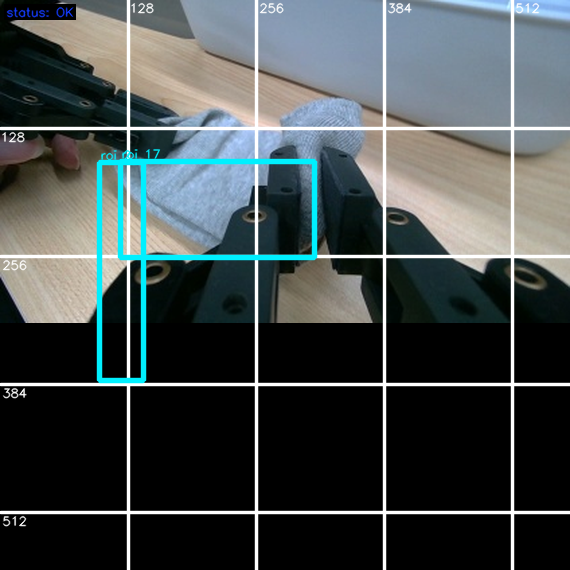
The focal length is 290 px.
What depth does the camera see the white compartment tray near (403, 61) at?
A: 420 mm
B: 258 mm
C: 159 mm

C

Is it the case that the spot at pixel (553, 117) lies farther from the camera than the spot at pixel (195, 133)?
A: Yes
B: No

B

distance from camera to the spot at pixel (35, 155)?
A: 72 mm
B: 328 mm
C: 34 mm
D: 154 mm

D

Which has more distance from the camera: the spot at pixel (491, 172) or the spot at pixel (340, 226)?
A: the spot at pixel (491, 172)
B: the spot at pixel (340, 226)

A

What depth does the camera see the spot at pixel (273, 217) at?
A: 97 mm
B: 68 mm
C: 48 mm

B

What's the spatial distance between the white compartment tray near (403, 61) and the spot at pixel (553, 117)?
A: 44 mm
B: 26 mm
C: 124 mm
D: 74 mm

D

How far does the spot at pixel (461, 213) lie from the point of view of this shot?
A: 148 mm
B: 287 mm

A

